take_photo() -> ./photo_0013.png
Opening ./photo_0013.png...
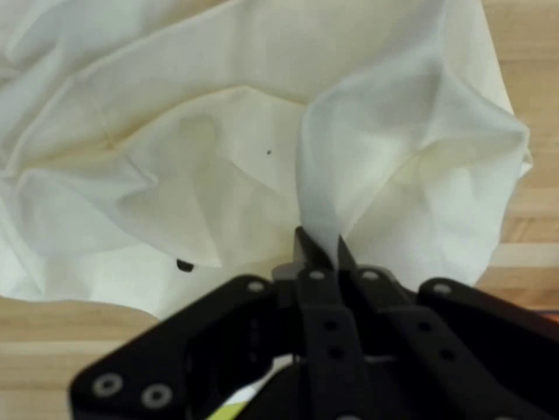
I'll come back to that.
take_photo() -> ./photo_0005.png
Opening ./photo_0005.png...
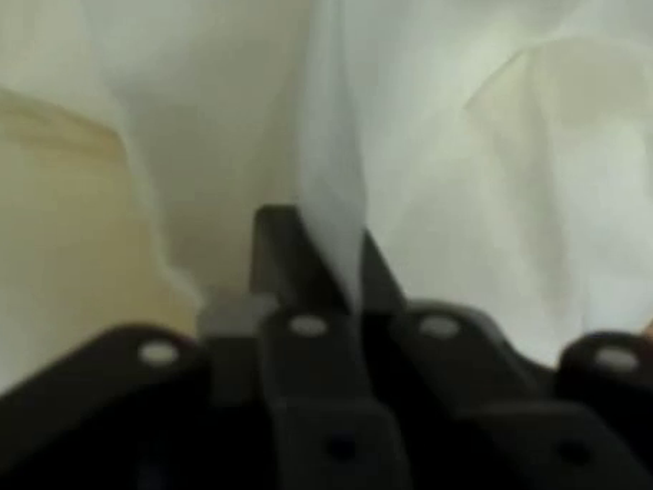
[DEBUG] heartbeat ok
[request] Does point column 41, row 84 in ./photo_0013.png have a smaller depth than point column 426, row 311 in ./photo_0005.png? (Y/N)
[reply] N
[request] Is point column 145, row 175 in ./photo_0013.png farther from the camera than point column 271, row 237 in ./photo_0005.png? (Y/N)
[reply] Y
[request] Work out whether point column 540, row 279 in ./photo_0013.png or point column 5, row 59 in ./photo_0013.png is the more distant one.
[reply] point column 540, row 279 in ./photo_0013.png
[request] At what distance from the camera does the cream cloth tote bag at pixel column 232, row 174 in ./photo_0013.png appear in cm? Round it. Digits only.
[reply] 22
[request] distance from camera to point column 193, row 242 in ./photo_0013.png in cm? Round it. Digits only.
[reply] 23
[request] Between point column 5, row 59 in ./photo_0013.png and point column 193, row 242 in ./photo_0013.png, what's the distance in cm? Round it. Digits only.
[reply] 13
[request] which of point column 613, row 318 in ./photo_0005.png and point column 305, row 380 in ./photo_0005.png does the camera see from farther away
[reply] point column 613, row 318 in ./photo_0005.png
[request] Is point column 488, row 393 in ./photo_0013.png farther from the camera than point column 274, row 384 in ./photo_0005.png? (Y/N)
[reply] N
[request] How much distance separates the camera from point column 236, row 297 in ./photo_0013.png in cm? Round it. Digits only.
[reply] 11
